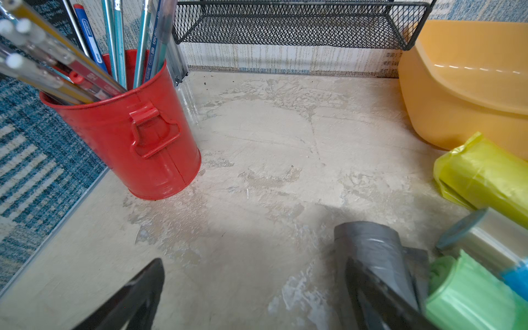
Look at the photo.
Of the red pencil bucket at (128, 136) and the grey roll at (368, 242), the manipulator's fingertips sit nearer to the grey roll.
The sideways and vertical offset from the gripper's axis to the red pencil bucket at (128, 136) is 9.5 cm left and 4.0 cm up.
